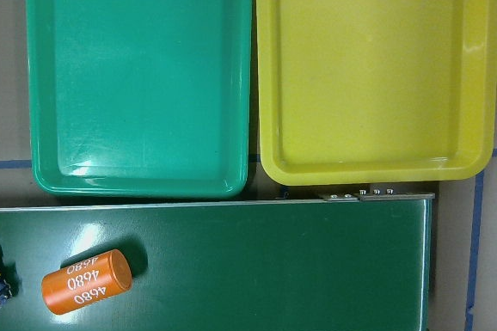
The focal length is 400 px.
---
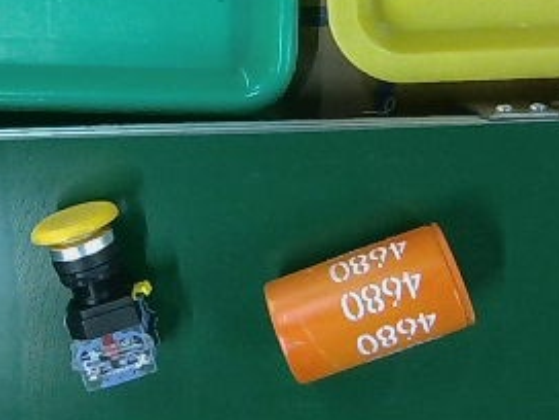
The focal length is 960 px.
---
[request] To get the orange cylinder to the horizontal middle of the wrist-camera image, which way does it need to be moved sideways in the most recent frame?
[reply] left
